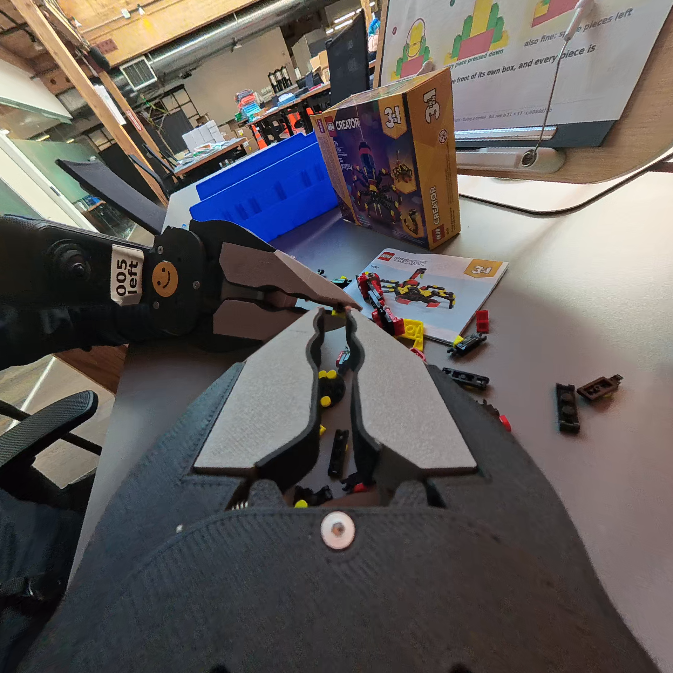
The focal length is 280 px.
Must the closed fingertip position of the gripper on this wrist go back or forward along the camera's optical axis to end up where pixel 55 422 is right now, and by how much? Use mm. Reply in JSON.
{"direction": "forward", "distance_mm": 272}

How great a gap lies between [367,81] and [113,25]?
6.871 meters

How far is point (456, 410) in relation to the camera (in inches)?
3.11

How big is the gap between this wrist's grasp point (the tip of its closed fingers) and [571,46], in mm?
259

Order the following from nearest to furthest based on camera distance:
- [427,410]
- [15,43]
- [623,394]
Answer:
[427,410] < [623,394] < [15,43]

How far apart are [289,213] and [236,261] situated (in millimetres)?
332

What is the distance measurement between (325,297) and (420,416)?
0.103 metres

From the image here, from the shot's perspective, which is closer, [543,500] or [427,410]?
[543,500]

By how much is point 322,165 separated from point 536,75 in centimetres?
29.8

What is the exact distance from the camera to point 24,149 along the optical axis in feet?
13.489

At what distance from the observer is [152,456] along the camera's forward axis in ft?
0.216

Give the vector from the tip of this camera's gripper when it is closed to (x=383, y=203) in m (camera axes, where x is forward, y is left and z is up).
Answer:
(0.173, -0.055, 0.140)

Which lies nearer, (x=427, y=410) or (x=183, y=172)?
(x=427, y=410)

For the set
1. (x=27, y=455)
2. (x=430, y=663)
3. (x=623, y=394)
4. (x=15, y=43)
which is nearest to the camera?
(x=430, y=663)

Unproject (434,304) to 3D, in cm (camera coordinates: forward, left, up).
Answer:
(24.4, -8.5, 2.7)

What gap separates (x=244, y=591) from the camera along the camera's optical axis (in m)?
0.043

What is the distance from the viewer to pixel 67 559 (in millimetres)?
304

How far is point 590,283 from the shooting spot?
0.206 meters

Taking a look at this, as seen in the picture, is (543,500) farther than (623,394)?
No

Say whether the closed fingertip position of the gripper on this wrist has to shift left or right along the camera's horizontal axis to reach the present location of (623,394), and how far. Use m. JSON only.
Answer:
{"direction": "right", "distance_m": 0.153}

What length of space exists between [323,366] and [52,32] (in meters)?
6.003

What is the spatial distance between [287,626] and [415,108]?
29.6cm

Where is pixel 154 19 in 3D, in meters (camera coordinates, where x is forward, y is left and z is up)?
(4.974, 3.208, 5.579)

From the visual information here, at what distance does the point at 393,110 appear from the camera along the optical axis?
23.5 centimetres

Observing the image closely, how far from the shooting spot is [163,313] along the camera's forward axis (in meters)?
0.206

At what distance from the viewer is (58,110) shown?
497.6 centimetres

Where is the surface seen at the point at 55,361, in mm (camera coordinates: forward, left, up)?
(2413, 2398, -217)
